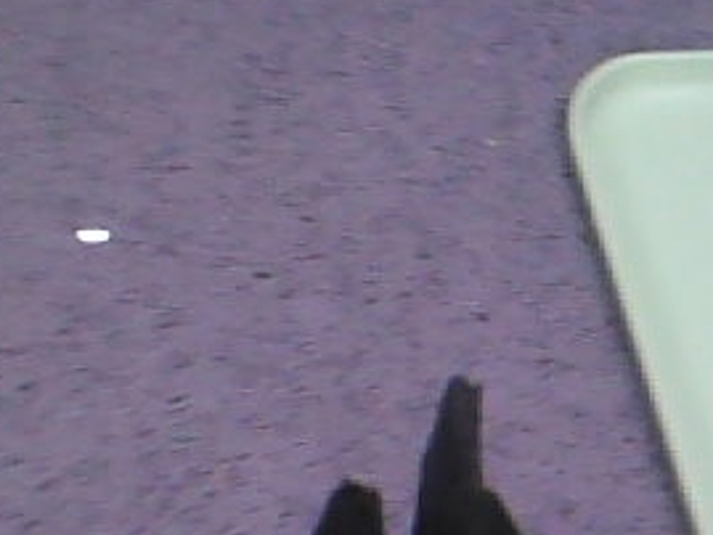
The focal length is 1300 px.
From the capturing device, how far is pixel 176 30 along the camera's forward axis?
16.67 inches

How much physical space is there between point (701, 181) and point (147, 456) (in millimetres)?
193

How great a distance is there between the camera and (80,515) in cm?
33.0

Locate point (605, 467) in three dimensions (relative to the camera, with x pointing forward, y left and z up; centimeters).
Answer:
(35.2, -6.8, -5.5)

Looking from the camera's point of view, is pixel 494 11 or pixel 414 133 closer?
pixel 414 133

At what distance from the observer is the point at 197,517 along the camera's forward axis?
33.2cm

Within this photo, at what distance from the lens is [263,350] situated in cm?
36.2

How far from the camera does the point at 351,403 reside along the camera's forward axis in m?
0.355

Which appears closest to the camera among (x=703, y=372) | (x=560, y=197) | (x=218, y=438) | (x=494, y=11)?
(x=218, y=438)

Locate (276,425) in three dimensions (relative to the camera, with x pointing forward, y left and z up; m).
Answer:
(0.349, 0.021, -0.042)

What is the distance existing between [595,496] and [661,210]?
0.101 metres

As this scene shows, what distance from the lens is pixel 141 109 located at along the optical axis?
40.4 centimetres

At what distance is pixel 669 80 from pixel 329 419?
16.9 centimetres

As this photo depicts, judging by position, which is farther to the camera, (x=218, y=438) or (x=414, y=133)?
(x=414, y=133)

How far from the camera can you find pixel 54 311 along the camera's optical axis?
36.1 cm

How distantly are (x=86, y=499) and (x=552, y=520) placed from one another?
12.1 cm

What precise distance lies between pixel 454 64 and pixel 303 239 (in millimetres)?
88

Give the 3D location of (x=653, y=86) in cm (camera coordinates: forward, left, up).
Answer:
(42.5, -9.8, 6.0)

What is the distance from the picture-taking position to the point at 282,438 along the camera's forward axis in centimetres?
34.7

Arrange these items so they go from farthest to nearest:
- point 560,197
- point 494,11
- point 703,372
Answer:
point 494,11
point 560,197
point 703,372

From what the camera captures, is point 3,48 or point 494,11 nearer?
point 3,48

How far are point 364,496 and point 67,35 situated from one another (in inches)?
12.75

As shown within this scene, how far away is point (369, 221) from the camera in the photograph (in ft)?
1.280
